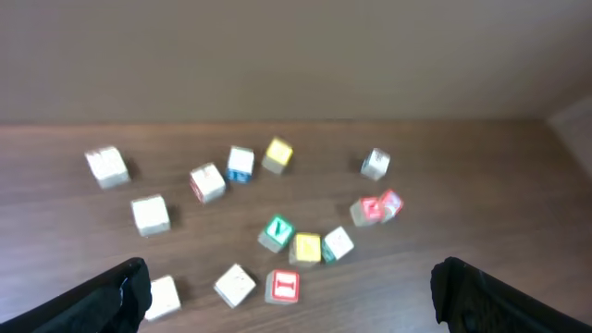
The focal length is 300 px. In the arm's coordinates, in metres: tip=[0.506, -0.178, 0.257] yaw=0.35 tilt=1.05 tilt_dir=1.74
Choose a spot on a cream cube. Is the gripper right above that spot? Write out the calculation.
Cream cube: pixel (149, 207)
Going straight down, the gripper lands at: (216, 331)
Offset right in the picture: about -0.091 m
Offset up in the picture: about 0.115 m
Picture right, in the arm's axes = (cos(yaw), sin(yaw)) = (cos(0.35), sin(0.35)) = (0.939, 0.343)
Picture up, in the arm's axes = (-sin(yaw), cos(yaw)) = (-0.343, 0.939)
Move = offset right * picture right + offset up * picture up = -0.091 * (0.939, 0.343) + 0.115 * (-0.343, 0.939) = (-0.125, 0.077) m
Target = tip + move = (0.506, -0.178) + (-0.125, 0.077) = (0.381, -0.101) m
Distance to move = sqrt((-0.125)^2 + 0.077^2) = 0.147 m
Lined up (within 0.02 m)? 0.147 >= 0.02, so no
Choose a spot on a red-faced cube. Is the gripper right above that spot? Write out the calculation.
Red-faced cube: pixel (282, 286)
Going straight down, the gripper lands at: (216, 331)
Offset right in the picture: about 0.061 m
Offset up in the picture: about 0.044 m
Picture right, in the arm's axes = (cos(yaw), sin(yaw)) = (cos(0.35), sin(0.35)) = (0.939, 0.343)
Picture up, in the arm's axes = (-sin(yaw), cos(yaw)) = (-0.343, 0.939)
Move = offset right * picture right + offset up * picture up = 0.061 * (0.939, 0.343) + 0.044 * (-0.343, 0.939) = (0.042, 0.062) m
Target = tip + move = (0.506, -0.178) + (0.042, 0.062) = (0.548, -0.116) m
Distance to move = sqrt(0.042^2 + 0.062^2) = 0.075 m
Lined up (within 0.02 m)? 0.075 >= 0.02, so no
